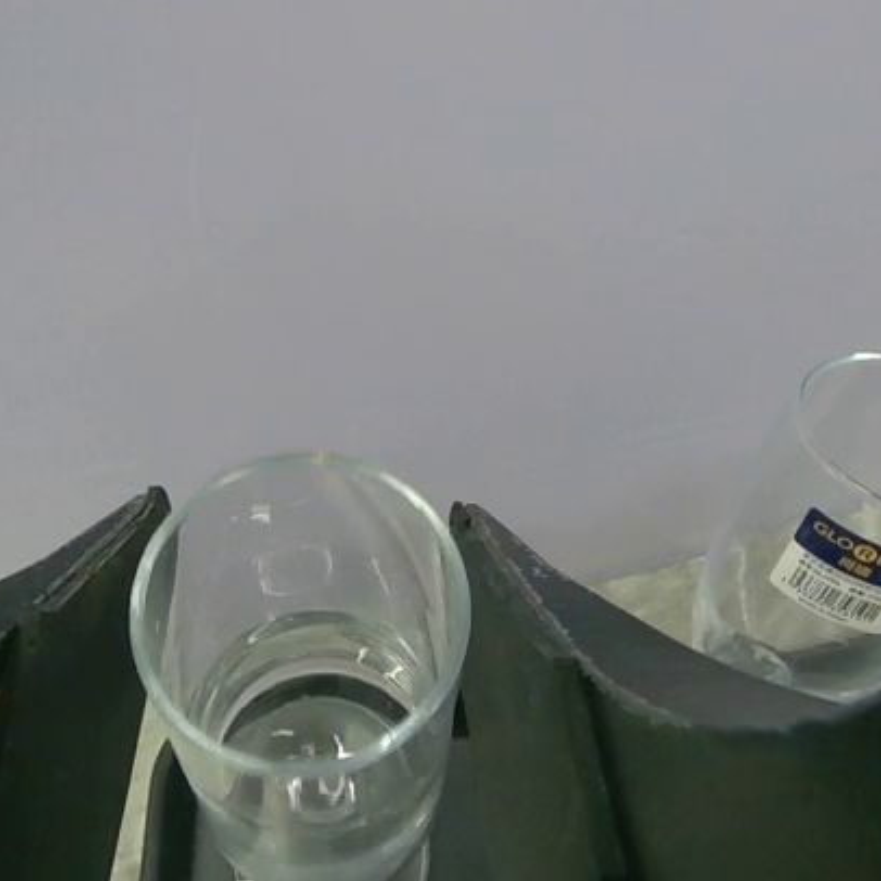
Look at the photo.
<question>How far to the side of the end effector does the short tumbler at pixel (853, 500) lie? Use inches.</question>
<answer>right: 4.3 inches</answer>
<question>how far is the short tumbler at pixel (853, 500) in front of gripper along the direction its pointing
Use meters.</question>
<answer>~0.015 meters</answer>
